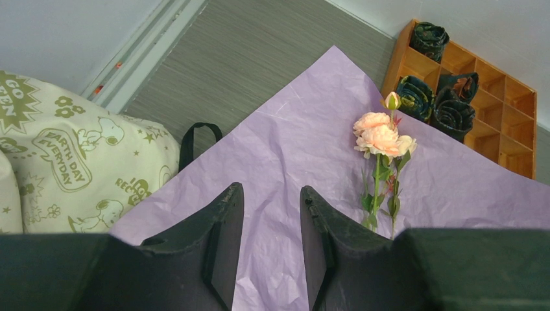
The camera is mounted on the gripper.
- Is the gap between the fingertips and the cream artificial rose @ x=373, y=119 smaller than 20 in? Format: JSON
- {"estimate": true}
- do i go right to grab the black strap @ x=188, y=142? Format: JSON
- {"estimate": false}
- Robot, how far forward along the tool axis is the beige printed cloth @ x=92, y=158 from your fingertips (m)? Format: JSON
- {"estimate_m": 0.107}
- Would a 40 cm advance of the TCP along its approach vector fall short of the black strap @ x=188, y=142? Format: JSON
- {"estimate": false}
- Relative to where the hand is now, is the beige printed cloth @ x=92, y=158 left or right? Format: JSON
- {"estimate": "left"}
